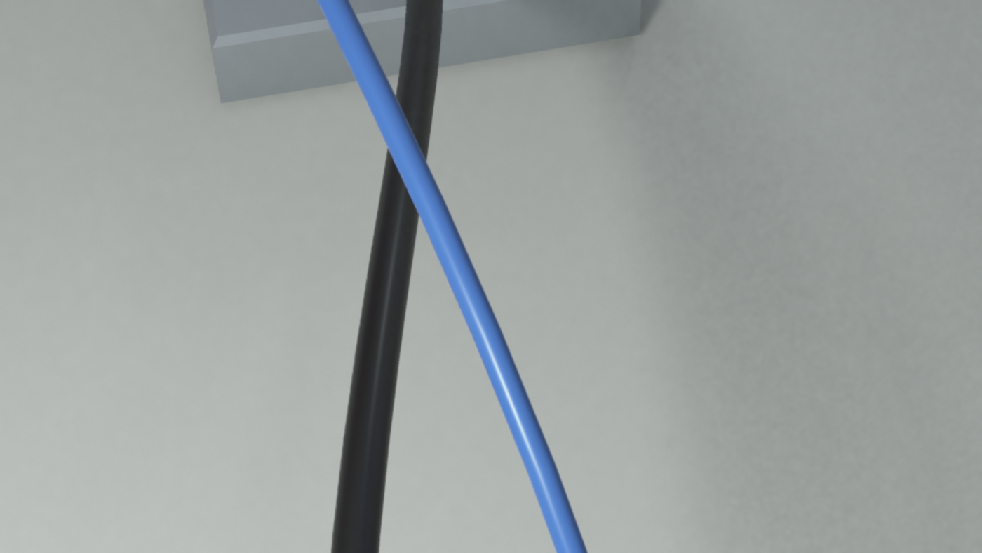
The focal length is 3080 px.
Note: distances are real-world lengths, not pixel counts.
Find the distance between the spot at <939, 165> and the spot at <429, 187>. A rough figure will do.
28 centimetres
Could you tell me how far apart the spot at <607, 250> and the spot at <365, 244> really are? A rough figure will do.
6 centimetres
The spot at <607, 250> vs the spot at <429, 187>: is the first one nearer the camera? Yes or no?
no
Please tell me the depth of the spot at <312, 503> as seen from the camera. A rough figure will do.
77 centimetres
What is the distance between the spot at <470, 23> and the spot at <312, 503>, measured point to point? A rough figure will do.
14 centimetres
